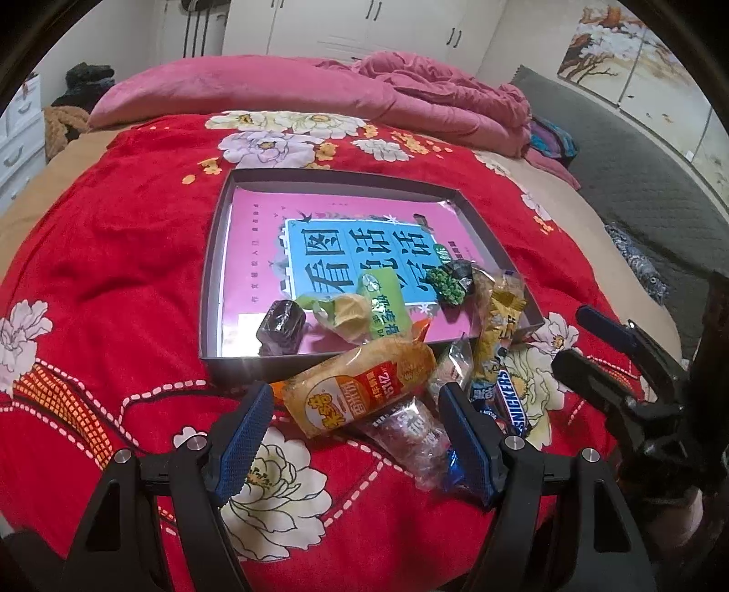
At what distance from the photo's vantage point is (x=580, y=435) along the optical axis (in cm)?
19.7

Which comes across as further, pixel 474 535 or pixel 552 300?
pixel 552 300

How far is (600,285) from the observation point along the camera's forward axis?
1.386ft

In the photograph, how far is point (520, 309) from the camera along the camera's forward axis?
0.19m

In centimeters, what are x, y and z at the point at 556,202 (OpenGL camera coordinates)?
(62.0, 34.5, -67.4)

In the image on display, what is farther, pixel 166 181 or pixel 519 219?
pixel 519 219

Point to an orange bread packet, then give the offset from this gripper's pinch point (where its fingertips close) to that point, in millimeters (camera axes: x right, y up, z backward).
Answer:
[360,392], offset (1, -9, -20)

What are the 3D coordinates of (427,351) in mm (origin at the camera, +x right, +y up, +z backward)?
(39, -23, -159)

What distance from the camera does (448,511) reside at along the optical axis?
14.8 centimetres

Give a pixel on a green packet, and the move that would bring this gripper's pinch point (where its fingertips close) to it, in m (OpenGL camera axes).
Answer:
(385, 301), offset (0.021, 0.043, -0.087)

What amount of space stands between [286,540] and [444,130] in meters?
0.89

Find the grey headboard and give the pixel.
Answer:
[638, 150]

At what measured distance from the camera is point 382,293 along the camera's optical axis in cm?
22.1

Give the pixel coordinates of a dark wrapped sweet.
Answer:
[283, 326]

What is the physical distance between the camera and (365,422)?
0.529 feet

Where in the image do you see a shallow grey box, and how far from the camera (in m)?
(214, 255), 0.205 m

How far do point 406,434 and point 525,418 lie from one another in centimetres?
11.6

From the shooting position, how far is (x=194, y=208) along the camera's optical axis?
24.5 cm

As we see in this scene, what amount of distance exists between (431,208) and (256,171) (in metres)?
0.23

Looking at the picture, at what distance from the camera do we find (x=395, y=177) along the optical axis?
0.33 meters

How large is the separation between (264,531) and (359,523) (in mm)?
57

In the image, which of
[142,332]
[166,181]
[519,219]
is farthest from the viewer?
[519,219]
